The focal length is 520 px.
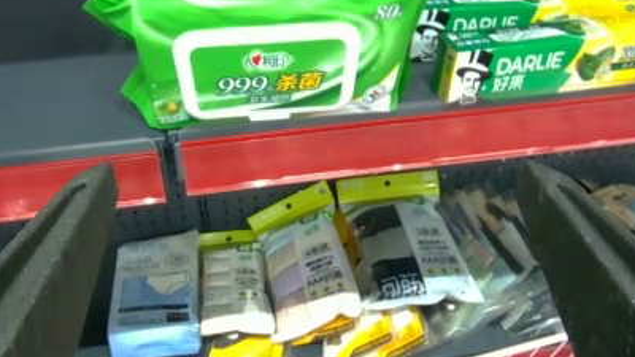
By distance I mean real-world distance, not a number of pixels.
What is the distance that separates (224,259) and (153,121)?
40.8 cm

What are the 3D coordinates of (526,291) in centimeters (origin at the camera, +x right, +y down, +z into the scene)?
(31.0, 16.9, 80.1)

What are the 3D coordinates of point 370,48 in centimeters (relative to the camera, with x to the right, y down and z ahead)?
(3.4, -8.4, 34.5)

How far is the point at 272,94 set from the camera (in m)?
0.354

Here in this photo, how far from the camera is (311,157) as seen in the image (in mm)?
392

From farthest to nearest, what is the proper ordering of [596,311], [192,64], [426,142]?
[426,142], [192,64], [596,311]

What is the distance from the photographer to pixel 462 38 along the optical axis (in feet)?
1.330

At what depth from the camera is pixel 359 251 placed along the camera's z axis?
73.9 cm

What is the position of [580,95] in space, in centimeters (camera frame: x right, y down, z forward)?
(21.1, -6.6, 44.3)

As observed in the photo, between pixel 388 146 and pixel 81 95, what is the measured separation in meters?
0.247

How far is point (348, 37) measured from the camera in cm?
33.2

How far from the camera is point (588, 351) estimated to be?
0.101m

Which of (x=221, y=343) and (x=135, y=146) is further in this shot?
(x=221, y=343)

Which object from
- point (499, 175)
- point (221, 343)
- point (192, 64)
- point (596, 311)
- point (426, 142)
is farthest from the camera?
point (499, 175)

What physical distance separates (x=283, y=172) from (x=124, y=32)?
5.74 inches

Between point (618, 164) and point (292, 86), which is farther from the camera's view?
point (618, 164)

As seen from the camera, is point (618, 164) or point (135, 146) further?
point (618, 164)

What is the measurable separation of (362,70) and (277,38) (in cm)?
6.6

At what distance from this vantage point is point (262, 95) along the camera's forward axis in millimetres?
354

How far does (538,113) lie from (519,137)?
0.075ft

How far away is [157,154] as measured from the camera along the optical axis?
368 millimetres

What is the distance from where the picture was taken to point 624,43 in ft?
1.409

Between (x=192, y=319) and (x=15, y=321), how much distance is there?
641 millimetres
